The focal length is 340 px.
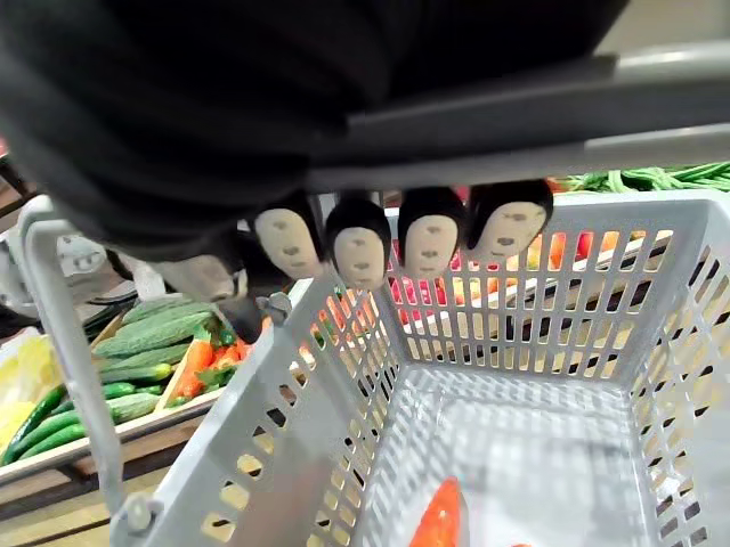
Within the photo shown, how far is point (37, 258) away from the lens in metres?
0.154

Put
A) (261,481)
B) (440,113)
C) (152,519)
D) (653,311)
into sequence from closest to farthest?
(440,113), (152,519), (261,481), (653,311)

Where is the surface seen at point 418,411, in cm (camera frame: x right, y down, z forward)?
(6.2, 12.8, 35.1)

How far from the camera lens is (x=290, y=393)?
9.20 inches

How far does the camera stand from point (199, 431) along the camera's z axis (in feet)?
0.526

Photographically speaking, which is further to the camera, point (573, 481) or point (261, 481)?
point (573, 481)

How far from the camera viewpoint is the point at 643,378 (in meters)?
0.277

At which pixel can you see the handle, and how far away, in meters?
[639,108], 0.054 meters

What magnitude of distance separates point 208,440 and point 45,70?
0.493 feet

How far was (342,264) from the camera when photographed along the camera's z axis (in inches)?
3.48

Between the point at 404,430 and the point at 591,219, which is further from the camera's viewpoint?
the point at 404,430

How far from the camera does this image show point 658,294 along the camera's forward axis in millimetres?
240

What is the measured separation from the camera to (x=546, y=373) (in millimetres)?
336

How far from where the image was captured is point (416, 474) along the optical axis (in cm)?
30.6

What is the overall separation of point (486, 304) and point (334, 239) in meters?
0.266

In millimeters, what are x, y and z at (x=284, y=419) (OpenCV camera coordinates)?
(-45, 83, 215)

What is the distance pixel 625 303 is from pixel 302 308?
23.5cm

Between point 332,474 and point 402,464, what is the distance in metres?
0.084
